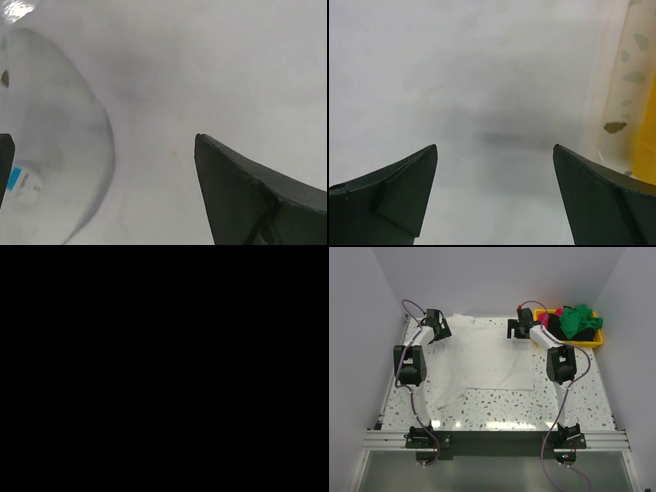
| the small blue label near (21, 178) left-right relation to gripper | left |
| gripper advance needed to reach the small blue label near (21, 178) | 8 mm |
